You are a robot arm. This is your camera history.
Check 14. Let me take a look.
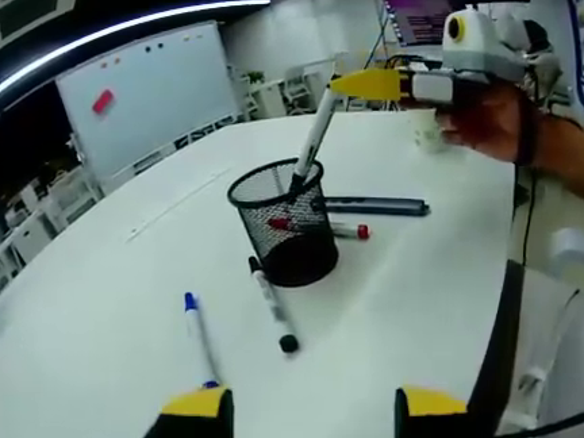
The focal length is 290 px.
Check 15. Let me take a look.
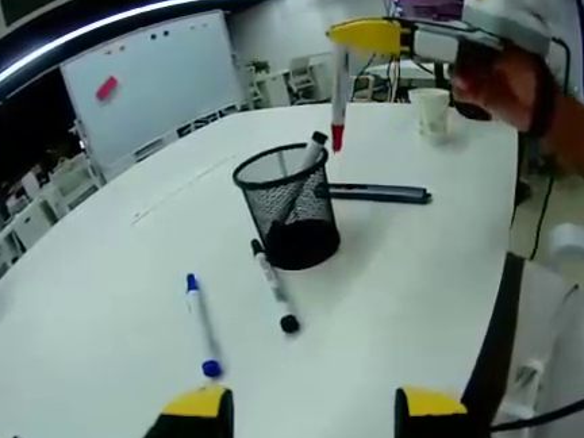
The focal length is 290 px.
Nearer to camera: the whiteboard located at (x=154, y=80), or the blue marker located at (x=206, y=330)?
The blue marker
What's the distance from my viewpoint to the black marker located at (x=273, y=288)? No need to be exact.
~242 mm
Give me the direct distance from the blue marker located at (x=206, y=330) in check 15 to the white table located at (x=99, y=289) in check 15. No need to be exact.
~249 mm
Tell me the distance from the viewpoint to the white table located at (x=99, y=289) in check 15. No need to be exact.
~349 mm
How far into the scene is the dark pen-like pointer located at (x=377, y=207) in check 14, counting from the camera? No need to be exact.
~333 mm
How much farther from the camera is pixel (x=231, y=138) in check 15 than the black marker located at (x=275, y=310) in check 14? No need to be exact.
592 mm
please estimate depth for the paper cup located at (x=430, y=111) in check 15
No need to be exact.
~422 mm
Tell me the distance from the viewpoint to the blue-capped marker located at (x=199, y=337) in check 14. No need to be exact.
~230 mm
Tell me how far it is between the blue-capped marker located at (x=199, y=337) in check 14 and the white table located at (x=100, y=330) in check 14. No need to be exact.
~188 mm
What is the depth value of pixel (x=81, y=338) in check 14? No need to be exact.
~290 mm
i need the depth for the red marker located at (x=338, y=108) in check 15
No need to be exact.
~252 mm
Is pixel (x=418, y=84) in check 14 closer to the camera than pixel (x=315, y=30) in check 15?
Yes
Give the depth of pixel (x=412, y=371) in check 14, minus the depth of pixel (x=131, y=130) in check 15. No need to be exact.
-992 mm
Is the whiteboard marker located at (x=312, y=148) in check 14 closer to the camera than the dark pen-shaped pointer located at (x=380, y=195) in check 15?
Yes
